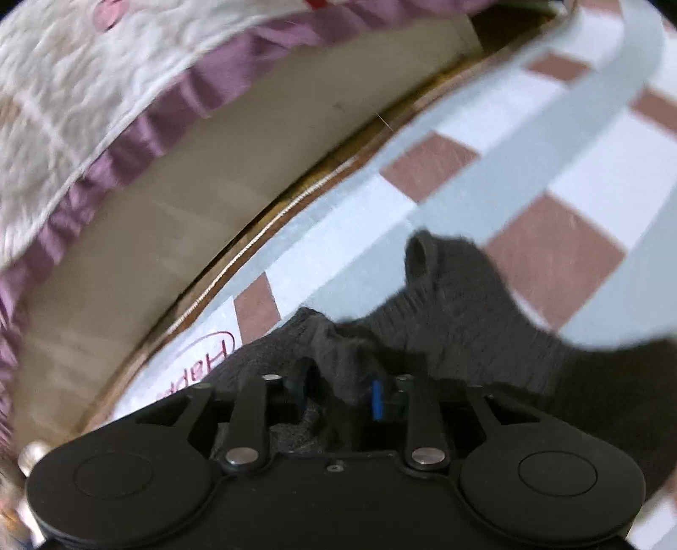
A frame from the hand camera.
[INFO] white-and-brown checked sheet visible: yes
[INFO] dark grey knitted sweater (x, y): <486, 313>
